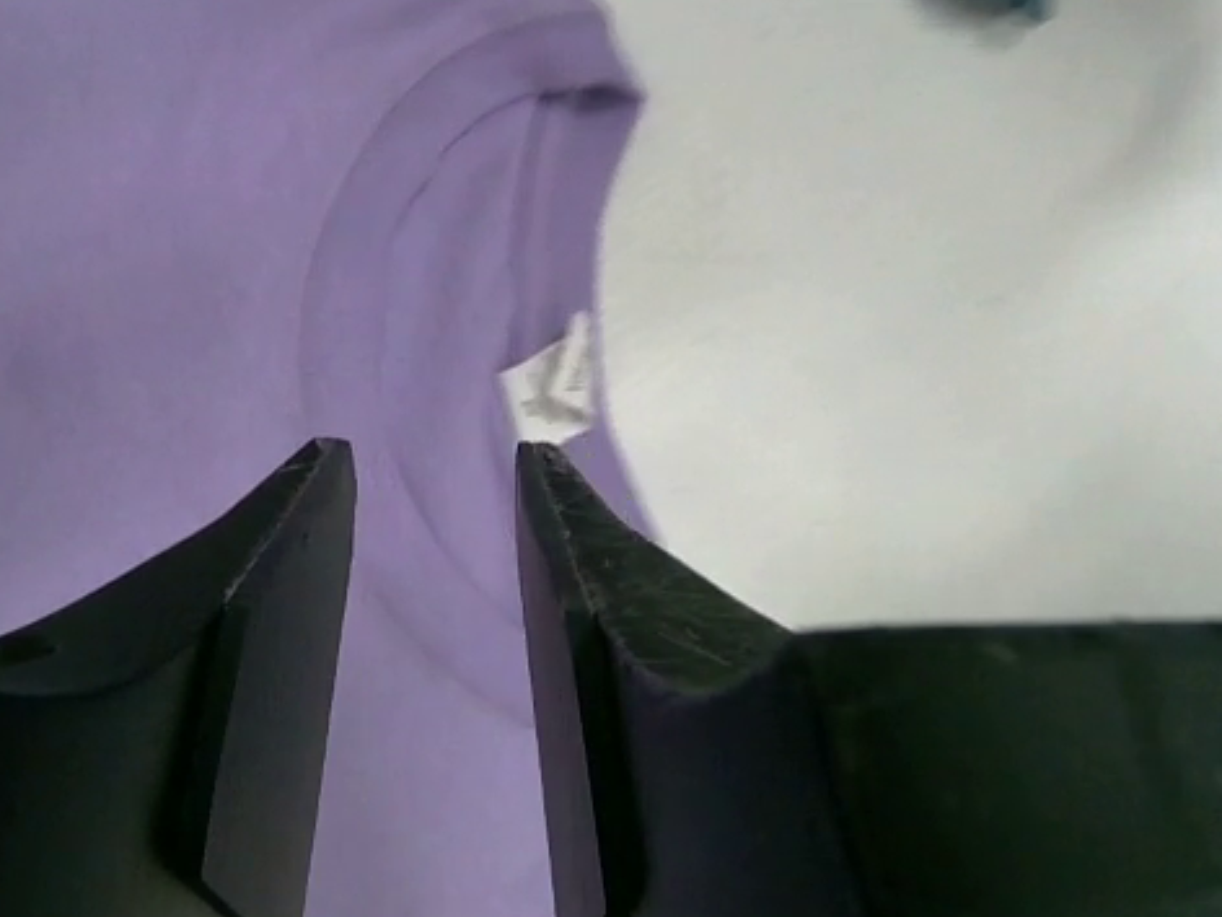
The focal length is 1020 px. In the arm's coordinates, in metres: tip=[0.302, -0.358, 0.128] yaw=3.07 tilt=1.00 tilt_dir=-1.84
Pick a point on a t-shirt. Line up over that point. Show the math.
T-shirt: pixel (135, 107)
Spot straight below the gripper: (315, 448)
Offset right in the picture ≈ -0.046 m
Offset up in the picture ≈ 0.083 m
Picture right, in the arm's axes = (cos(yaw), sin(yaw)) = (cos(3.07), sin(3.07)) = (-0.997, 0.072)
Picture up, in the arm's axes = (-sin(yaw), cos(yaw)) = (-0.072, -0.997)
Move = offset right × picture right + offset up × picture up = -0.046 × (-0.997, 0.072) + 0.083 × (-0.072, -0.997) = (0.040, -0.086) m
Target = tip + move = (0.302, -0.358) + (0.040, -0.086) = (0.342, -0.444) m
Length of the move = √(0.040² + (-0.086)²) = 0.095 m
Lined up before the move (within 0.02 m)? 0.095 ≥ 0.02, so no
